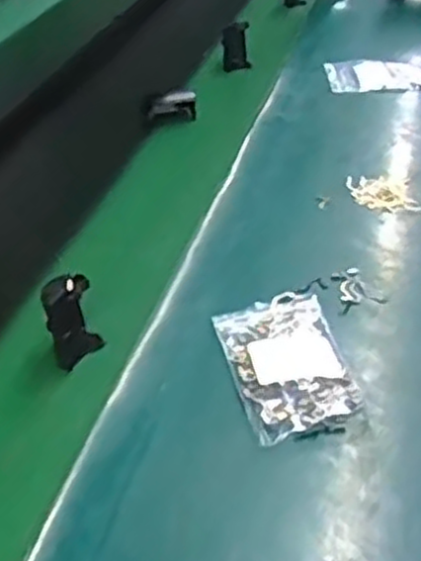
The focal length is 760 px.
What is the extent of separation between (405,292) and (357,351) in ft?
0.33

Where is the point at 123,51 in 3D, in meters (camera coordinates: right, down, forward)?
(-0.215, -0.563, 1.845)

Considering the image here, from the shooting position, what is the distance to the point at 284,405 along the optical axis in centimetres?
59.1

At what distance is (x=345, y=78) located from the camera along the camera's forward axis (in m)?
1.11

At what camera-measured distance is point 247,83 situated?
1164 mm

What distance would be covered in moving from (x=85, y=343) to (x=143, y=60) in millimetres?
1352

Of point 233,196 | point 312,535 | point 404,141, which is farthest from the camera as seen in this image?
point 404,141

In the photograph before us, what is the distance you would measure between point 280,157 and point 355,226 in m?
0.17

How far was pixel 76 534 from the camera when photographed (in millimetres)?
521

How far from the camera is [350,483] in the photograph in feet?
1.81

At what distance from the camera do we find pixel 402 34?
1.32m

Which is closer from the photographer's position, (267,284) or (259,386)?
(259,386)

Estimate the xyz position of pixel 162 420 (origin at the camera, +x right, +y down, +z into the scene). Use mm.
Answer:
(-37, 107, 603)

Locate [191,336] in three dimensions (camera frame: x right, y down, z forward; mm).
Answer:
(-16, 48, 667)

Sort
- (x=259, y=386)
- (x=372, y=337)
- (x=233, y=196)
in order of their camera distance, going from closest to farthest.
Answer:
(x=259, y=386), (x=372, y=337), (x=233, y=196)

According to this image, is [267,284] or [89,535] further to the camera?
[267,284]

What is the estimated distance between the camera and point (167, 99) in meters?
1.00

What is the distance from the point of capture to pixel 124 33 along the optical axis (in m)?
1.83

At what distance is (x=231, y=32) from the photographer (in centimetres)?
115.9

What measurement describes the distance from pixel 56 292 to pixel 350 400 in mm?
253

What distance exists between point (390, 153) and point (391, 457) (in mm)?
475

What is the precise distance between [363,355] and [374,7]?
903mm

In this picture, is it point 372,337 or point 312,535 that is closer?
point 312,535
